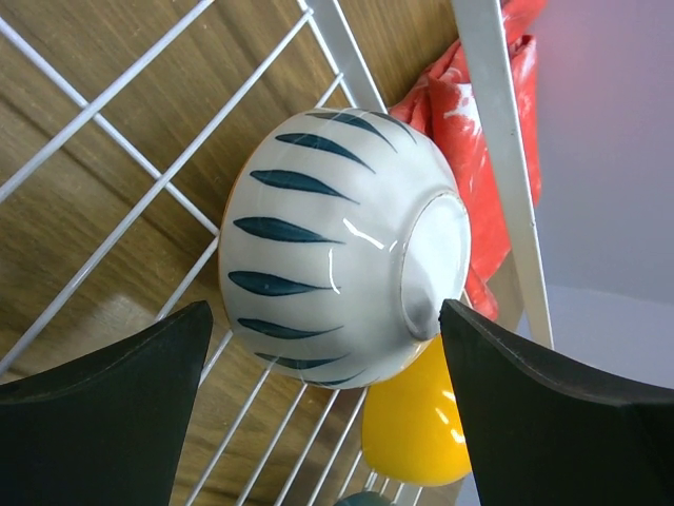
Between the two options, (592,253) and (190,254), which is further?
(592,253)

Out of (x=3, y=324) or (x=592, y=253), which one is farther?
(x=592, y=253)

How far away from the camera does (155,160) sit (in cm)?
16.1

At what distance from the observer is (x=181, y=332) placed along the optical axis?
0.401ft

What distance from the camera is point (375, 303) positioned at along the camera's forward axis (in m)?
0.126

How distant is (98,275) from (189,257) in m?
0.037

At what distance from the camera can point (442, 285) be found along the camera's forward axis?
15.0 cm

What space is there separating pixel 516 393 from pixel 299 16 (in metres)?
0.199

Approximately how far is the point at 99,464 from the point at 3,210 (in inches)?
3.61

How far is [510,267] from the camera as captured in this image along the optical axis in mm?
566

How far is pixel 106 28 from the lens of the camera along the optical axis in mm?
140

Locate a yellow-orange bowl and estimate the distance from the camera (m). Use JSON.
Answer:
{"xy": [415, 427], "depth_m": 0.213}

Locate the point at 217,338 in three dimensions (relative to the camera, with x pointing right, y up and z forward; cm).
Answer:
(-5.9, -4.0, 19.8)

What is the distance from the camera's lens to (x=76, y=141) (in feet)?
0.456

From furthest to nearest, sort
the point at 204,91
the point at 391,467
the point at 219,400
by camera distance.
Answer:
the point at 391,467 > the point at 219,400 > the point at 204,91

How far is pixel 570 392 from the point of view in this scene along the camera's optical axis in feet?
0.216

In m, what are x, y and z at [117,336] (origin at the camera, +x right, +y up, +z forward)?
(-0.087, -0.032, 0.161)

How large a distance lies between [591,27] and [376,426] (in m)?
0.384
